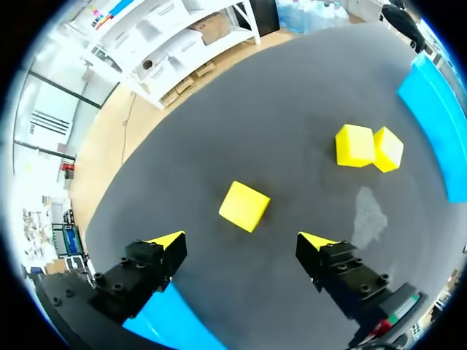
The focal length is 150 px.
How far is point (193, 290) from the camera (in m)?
0.146
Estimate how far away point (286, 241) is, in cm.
13.2
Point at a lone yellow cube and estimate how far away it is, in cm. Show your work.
Pixel: (244, 206)
Edge pixels: (225, 197), (262, 216)
Apparent span = √((262 − 225)² + (216 − 197)²) = 42 px
Physical span ≈ 3.2 cm
Depth = focal length × physical span ÷ apparent span = 150 × 3.2 ÷ 42 = 11.4 cm
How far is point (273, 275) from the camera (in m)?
0.129
